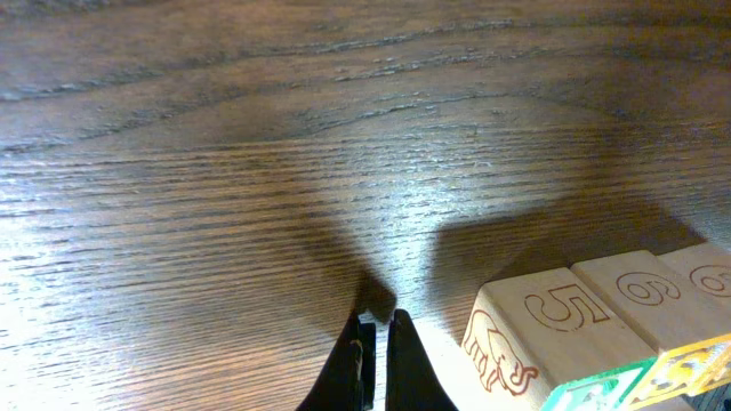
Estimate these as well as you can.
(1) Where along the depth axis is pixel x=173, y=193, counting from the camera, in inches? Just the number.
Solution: 2.5
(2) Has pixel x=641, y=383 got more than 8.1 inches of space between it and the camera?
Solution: No
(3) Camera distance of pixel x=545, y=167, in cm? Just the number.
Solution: 8.3
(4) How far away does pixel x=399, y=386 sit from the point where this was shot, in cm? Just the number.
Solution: 6.1
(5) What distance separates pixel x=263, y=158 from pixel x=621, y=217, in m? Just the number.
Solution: 0.097
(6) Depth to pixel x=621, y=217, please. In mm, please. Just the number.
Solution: 102
